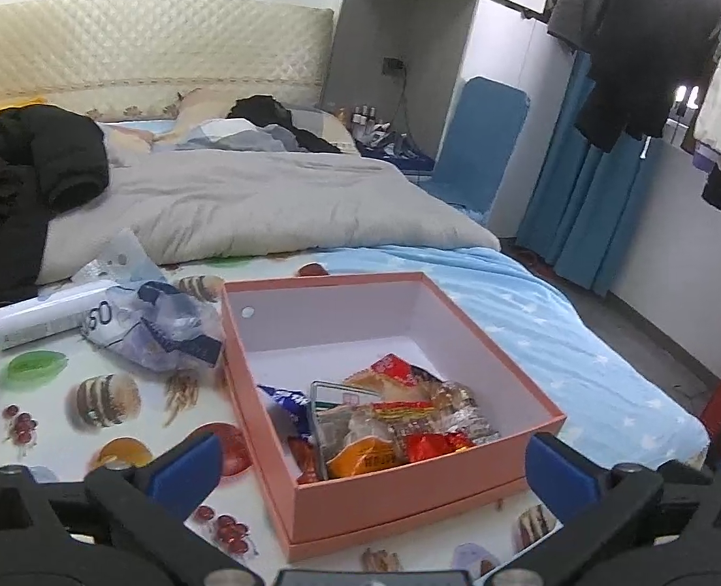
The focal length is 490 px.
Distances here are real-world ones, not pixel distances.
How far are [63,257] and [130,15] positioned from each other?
4.604ft

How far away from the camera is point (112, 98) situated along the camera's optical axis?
5.513 ft

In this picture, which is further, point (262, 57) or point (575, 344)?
point (262, 57)

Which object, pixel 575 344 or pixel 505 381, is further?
pixel 575 344

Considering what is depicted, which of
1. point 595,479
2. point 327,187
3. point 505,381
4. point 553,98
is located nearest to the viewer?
point 595,479

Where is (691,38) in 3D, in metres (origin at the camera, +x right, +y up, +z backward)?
(0.977, 0.789, -1.067)

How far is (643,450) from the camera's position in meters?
0.627

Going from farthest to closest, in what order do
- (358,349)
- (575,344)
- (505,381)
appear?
(575,344)
(358,349)
(505,381)

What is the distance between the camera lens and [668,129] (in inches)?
73.83

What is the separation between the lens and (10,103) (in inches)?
56.14

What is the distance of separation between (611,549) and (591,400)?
0.744 meters

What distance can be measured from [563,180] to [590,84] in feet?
1.779

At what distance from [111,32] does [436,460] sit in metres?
1.954

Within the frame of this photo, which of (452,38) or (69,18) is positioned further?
(452,38)

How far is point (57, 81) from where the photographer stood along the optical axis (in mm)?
1525

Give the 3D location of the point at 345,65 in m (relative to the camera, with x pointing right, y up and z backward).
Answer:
(-0.074, 1.065, -2.109)

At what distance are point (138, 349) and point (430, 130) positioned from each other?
1.845 meters

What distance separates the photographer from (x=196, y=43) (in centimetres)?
174.4

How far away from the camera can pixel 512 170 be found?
238.1 centimetres

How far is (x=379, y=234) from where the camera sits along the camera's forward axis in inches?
40.49

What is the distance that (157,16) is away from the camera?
5.280 ft

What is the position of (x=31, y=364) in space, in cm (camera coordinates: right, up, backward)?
(-45.7, -9.0, -56.0)

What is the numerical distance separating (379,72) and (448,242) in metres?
1.474
